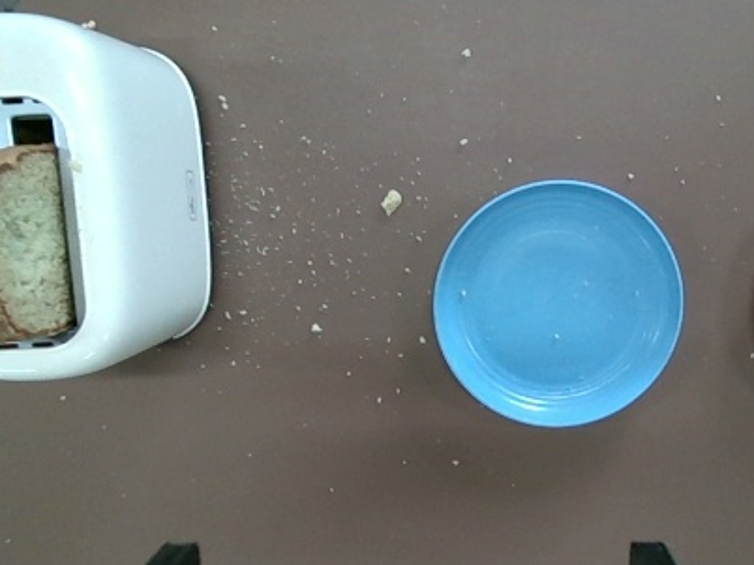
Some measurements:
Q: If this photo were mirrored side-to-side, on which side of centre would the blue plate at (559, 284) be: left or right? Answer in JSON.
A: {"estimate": "left"}
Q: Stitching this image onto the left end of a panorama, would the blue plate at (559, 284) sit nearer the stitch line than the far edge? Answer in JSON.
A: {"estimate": "yes"}
